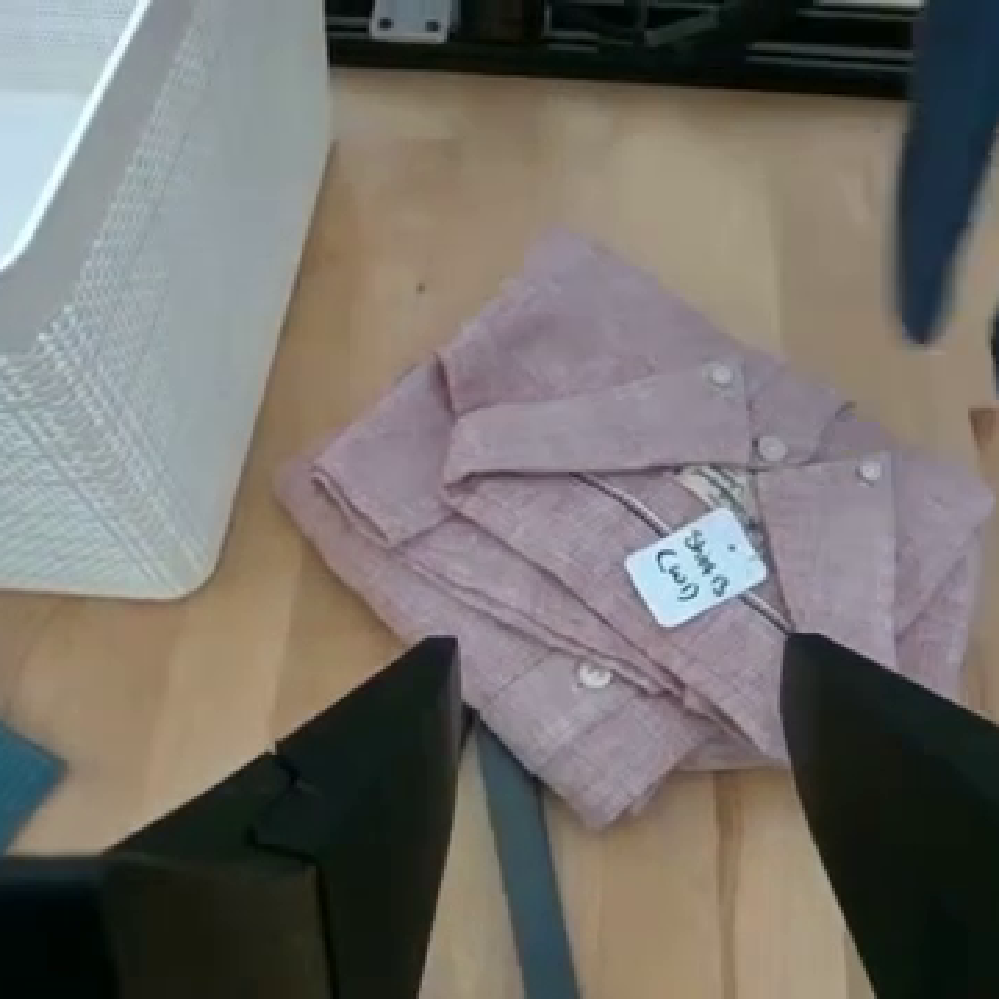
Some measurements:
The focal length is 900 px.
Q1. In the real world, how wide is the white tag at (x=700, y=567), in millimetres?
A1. 34

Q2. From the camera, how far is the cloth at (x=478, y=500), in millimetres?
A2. 374

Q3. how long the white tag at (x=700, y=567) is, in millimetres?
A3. 51

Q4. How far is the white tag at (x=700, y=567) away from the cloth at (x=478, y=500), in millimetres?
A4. 95

